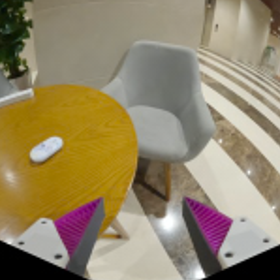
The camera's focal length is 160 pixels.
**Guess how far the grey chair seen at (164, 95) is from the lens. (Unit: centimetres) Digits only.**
115.6

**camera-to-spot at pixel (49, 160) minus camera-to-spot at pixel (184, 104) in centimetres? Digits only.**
-71.3

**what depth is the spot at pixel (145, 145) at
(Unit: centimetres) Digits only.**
86.1

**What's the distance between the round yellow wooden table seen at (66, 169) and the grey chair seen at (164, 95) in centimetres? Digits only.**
95.0

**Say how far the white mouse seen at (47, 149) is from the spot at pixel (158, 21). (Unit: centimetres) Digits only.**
124.0

